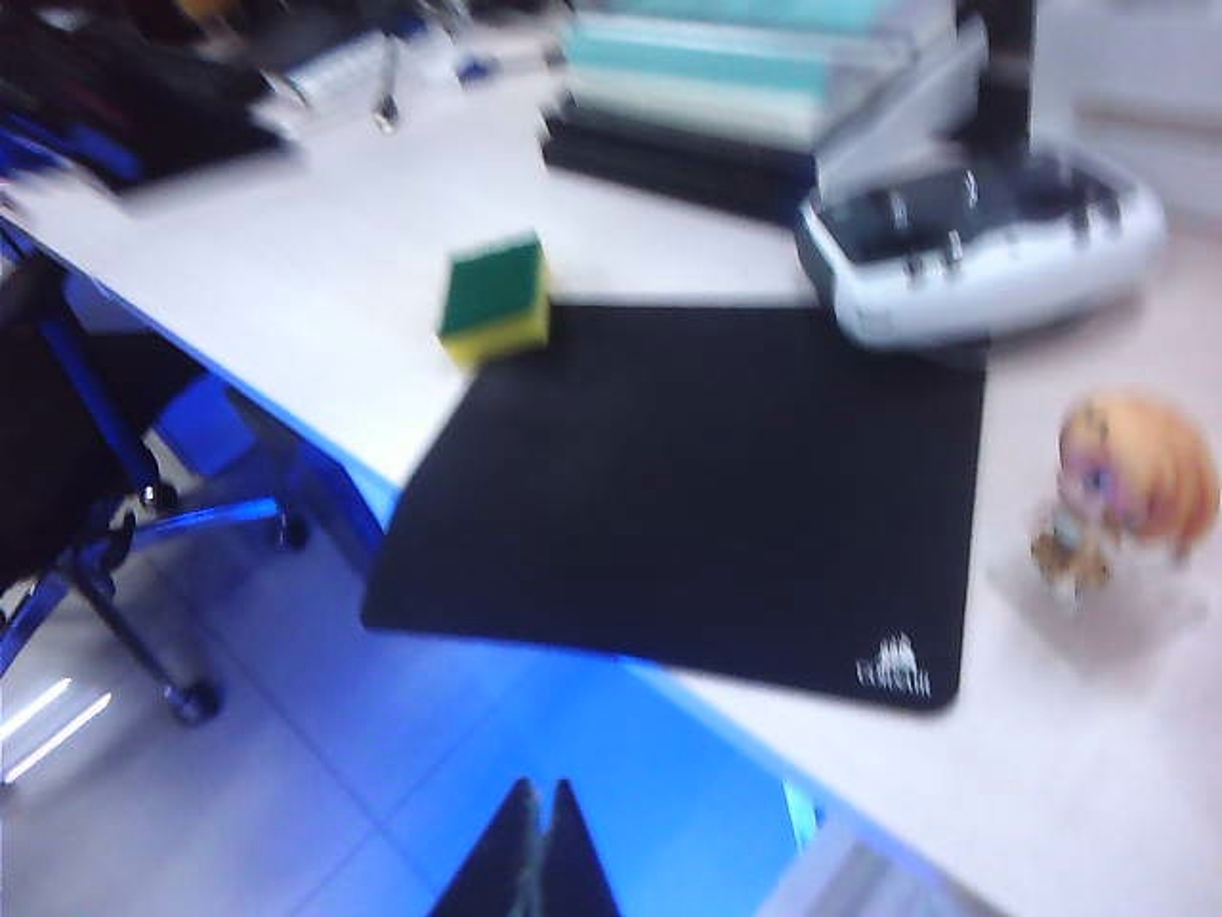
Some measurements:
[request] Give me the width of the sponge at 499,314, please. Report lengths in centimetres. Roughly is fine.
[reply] About 7 centimetres.
